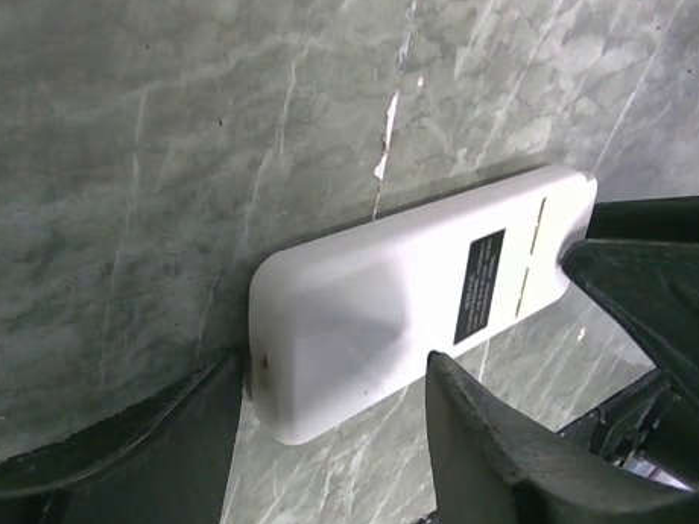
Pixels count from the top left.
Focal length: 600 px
> the depth at pixel x=543, y=49?
A: 35.0 cm B: 18.7 cm
B
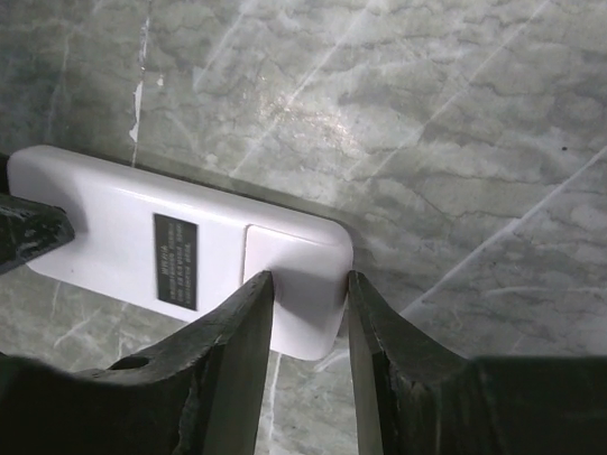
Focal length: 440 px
> the depth at pixel x=555, y=223?
A: 5.7 cm B: 12.6 cm C: 2.6 cm D: 1.2 cm
B
